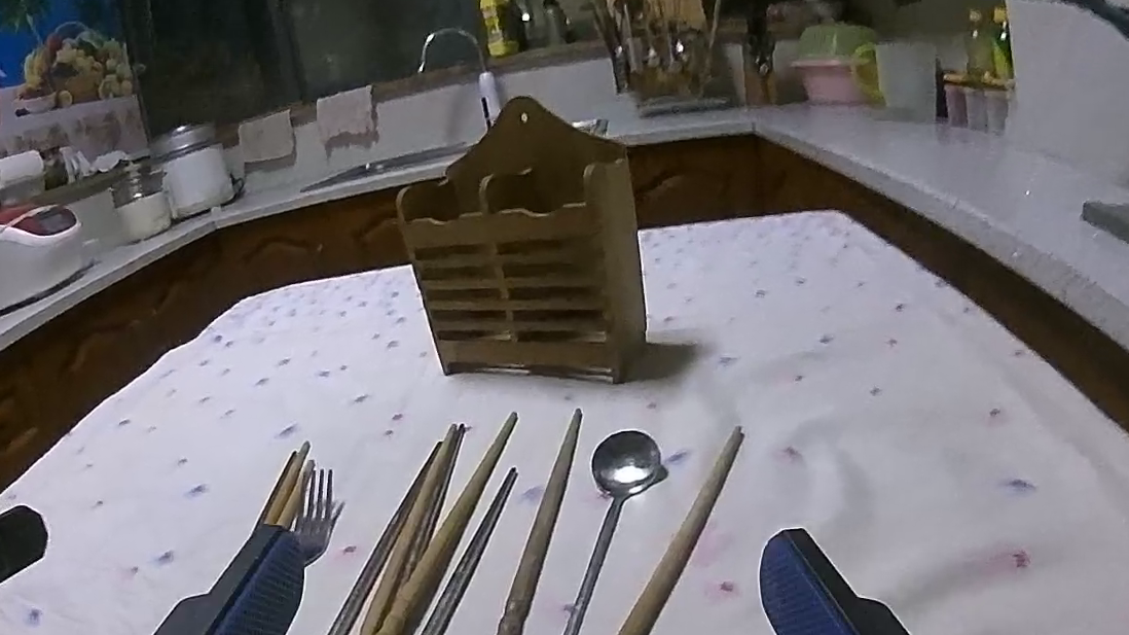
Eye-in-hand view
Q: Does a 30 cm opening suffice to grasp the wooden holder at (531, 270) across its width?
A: yes
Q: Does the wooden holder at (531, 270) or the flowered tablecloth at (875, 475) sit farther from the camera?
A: the wooden holder
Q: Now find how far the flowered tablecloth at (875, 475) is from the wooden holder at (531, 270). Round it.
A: 0.24 m
